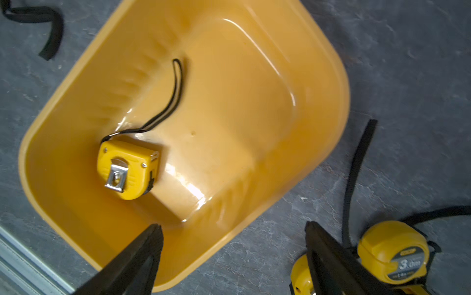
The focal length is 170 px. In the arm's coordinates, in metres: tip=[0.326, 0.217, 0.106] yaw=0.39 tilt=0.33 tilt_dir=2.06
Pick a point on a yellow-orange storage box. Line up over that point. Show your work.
Yellow-orange storage box: at (229, 102)
Spot straight below the gripper: (235, 180)
Error right in the image ≈ -0.008 m
Error up in the image ≈ 0.079 m
Image right, in the arm's axes = (cos(yaw), sin(yaw)) = (cos(0.39), sin(0.39)) = (0.925, 0.380)
Image up, in the arm's axes = (-sin(yaw), cos(yaw)) = (-0.380, 0.925)
Move = error right × image right + error up × image up = -0.008 × (0.925, 0.380) + 0.079 × (-0.380, 0.925) = (-0.037, 0.070) m
Target = tip + move = (0.326, 0.217) + (-0.037, 0.070) = (0.289, 0.287) m
Length of the move = √((-0.037)² + 0.070²) = 0.079 m
Lined up already (within 0.02 m)? 0.079 ≥ 0.02, so no
